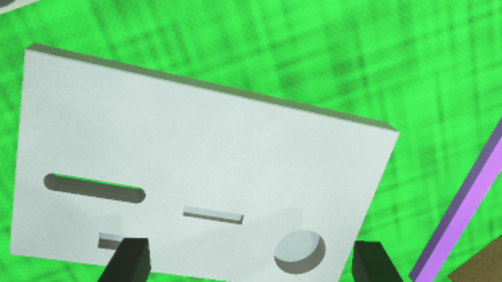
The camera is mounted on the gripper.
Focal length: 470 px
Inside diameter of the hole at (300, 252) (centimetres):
2.2
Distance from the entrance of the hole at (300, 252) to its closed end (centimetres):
0.9
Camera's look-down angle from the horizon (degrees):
67
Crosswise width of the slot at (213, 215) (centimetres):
0.4
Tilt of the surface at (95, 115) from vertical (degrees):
90
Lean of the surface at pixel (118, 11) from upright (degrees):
90
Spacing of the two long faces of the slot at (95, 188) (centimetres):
0.7
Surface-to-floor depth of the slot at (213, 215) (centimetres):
0.3
